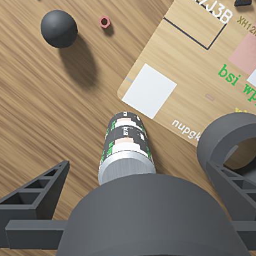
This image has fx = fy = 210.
Please tell me the depth of the nut at x=101, y=19 as seen from the camera. I need it in cm. Answer in a sentence.

The nut at x=101, y=19 sits about 26.0cm away.

What depth would a depth sensor at the camera report for the can at x=125, y=149 (cm)? Tell me briefly.

About 19.1cm.

Depth of pixel x=185, y=49 from the viewer (cm)? Answer in a sentence.

I'd say 28.1cm.

